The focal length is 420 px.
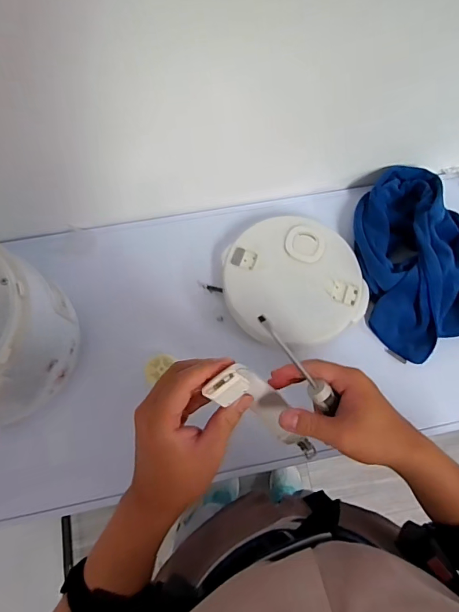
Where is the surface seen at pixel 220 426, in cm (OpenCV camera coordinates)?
(-0.6, 10.3, 35.8)

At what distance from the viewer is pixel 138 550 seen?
0.35 metres

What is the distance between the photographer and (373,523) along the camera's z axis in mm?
580

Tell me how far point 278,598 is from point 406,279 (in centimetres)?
44.4

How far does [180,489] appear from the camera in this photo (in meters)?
0.35

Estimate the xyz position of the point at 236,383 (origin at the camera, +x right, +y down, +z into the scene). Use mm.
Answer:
(8, 64, 345)

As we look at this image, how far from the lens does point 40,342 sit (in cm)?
48.0

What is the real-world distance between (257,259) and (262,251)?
0.01 m

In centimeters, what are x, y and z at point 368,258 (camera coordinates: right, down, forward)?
(21.0, -7.2, 60.9)

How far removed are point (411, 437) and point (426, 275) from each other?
281 mm

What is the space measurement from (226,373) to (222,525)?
35.9 centimetres

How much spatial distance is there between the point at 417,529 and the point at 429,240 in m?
0.38

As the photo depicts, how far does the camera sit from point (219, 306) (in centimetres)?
62.8

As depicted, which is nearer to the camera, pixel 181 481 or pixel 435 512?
pixel 181 481

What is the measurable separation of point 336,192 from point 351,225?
0.07m

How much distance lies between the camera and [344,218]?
66.9 cm

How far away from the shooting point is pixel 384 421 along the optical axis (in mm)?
381

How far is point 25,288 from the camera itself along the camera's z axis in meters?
0.46

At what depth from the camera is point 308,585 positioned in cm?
30.9

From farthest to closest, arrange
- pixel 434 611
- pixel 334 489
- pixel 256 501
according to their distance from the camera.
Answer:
pixel 334 489 → pixel 256 501 → pixel 434 611

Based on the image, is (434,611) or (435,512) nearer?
(434,611)

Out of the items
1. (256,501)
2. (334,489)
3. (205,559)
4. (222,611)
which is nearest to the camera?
(222,611)

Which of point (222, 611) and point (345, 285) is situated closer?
point (222, 611)
